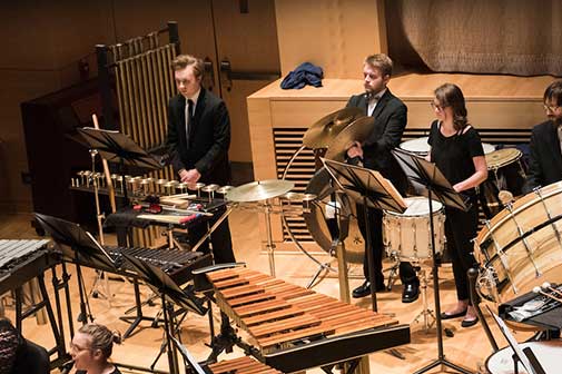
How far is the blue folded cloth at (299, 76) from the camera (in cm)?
1537.3
